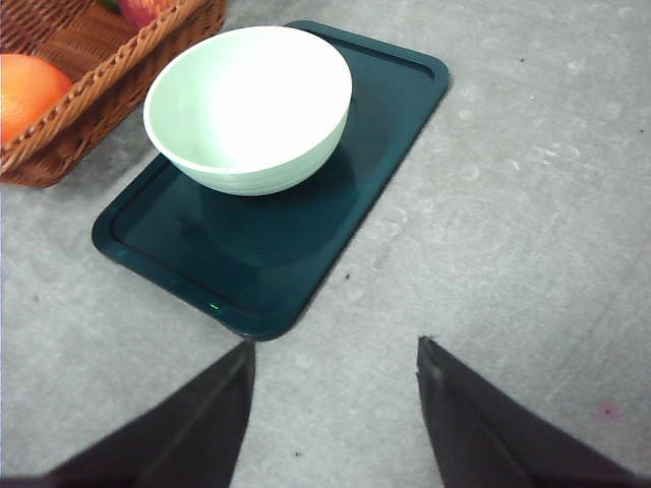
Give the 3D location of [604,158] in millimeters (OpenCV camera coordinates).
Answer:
(189, -59, 324)

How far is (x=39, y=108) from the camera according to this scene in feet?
1.039

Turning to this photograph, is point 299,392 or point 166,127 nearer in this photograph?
point 299,392

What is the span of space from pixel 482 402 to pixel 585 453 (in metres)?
0.020

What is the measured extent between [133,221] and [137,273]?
45 millimetres

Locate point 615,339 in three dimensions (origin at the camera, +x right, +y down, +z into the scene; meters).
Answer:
(0.159, 0.054, 0.261)

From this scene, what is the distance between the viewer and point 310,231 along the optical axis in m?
0.307

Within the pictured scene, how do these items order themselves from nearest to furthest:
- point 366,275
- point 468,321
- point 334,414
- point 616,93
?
point 334,414, point 468,321, point 366,275, point 616,93

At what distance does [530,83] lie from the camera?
0.366 metres

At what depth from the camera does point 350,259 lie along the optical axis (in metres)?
0.299

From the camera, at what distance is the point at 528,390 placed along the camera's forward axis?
0.823 ft

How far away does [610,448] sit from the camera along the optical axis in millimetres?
233

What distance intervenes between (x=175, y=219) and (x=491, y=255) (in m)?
0.215

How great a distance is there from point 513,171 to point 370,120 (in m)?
0.111

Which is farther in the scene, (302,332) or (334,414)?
(302,332)

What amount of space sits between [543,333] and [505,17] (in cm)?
29.2

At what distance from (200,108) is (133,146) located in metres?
0.075

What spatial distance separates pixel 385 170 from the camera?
0.325 m

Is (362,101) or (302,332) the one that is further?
(362,101)

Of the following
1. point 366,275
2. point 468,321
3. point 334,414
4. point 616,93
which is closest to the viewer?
point 334,414

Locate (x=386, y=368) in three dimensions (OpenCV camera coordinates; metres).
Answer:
(0.030, 0.072, 0.263)

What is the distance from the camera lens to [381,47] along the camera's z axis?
1.284 ft

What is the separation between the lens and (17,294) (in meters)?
0.306
